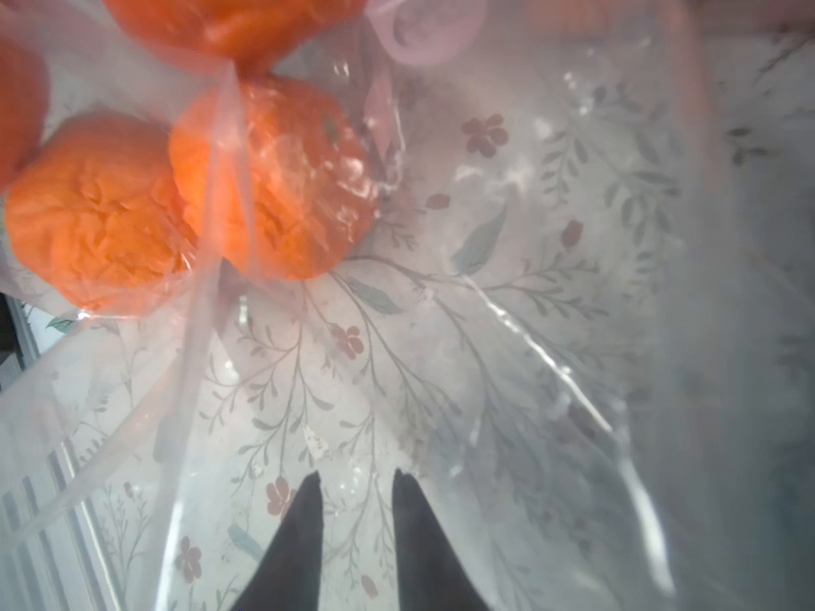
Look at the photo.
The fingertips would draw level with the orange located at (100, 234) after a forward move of 5.7 cm.
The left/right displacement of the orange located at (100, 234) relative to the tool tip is 9.5 cm to the left.
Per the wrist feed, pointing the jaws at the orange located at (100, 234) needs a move up.
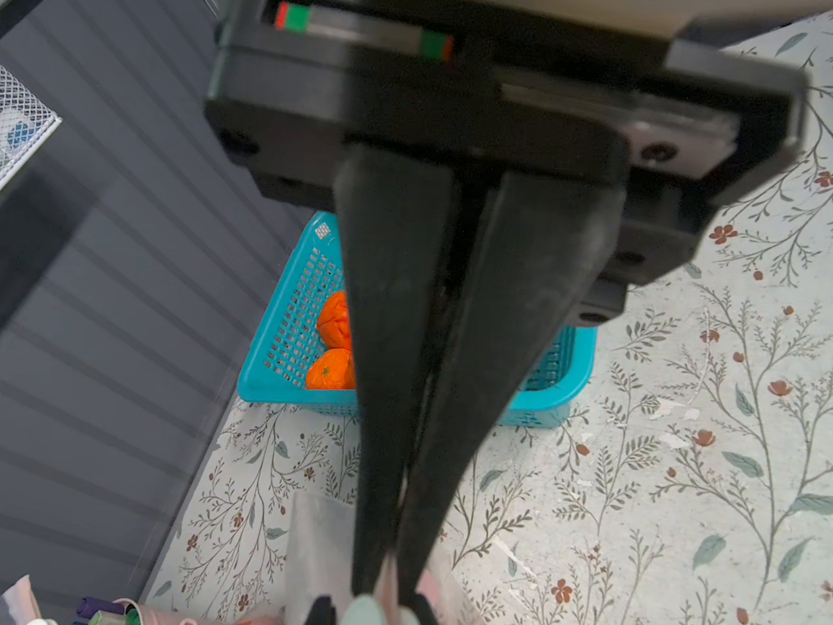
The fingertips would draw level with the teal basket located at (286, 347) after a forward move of 41.0 cm.
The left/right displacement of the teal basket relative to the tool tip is 9.5 cm to the left.
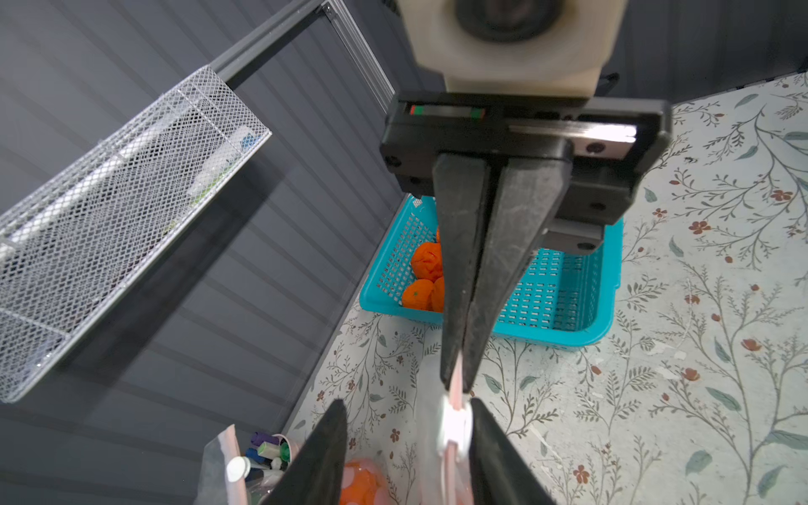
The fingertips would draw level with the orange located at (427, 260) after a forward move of 37.6 cm.
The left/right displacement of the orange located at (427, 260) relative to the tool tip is 4.2 cm to the right.
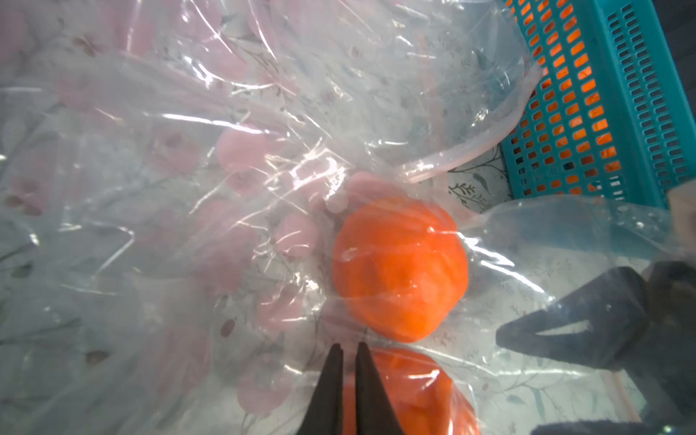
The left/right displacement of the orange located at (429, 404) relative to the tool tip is 3.6 cm to the right.
